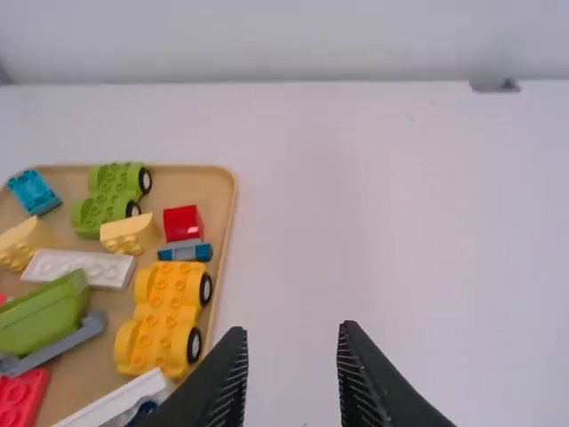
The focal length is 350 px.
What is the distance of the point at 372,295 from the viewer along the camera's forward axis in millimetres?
309

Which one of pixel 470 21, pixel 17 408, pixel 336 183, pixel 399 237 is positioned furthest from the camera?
pixel 470 21

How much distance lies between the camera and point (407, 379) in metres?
0.063

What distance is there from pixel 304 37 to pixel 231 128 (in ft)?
0.575

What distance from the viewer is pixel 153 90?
1.706ft

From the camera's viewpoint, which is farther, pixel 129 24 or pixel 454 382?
pixel 129 24

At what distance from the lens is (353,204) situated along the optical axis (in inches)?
14.67

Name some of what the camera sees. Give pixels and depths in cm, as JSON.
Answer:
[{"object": "white studded plate", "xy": [104, 269], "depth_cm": 31.6}, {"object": "red block", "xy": [181, 221], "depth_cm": 33.3}, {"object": "blue block", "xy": [33, 190], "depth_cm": 37.3}, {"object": "yellow block", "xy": [124, 236], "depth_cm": 31.6}]

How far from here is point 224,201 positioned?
1.237 feet

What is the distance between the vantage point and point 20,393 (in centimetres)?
25.2

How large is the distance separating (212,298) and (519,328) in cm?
26.0

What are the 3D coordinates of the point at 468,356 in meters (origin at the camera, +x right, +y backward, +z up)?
(0.141, -0.274, -0.111)

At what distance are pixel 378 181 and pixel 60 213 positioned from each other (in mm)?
351

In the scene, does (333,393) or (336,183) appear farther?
(336,183)

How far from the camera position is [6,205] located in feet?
1.258

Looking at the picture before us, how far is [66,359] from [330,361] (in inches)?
8.44

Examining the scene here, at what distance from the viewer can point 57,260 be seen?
12.75 inches

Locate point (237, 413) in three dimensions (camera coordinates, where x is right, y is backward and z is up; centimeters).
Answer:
(-1.4, -9.2, -5.2)
